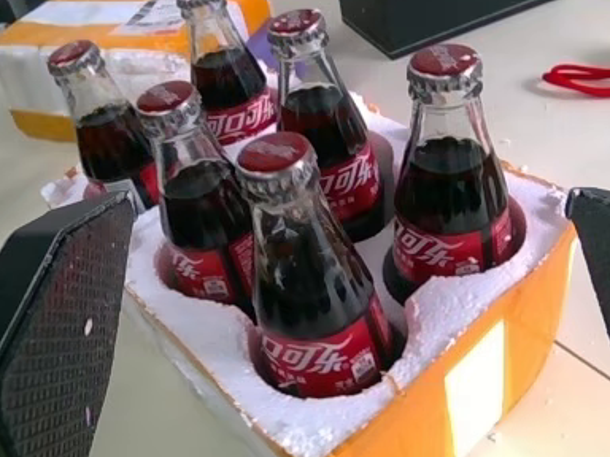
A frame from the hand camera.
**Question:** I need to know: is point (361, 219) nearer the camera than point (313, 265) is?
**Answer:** No.

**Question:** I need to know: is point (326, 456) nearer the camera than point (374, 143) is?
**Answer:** Yes.

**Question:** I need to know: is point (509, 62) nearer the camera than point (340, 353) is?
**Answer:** No.

